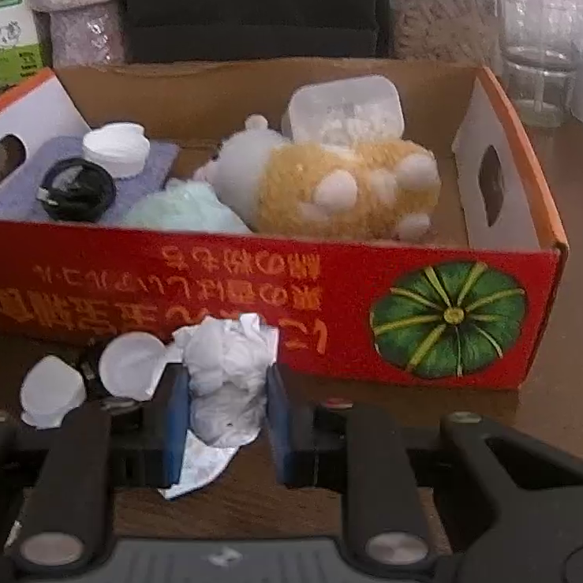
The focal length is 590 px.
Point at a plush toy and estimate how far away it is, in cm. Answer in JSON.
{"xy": [368, 190], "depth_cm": 27.9}
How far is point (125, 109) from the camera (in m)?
0.450
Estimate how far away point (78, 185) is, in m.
0.305
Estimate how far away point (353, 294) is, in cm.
20.9
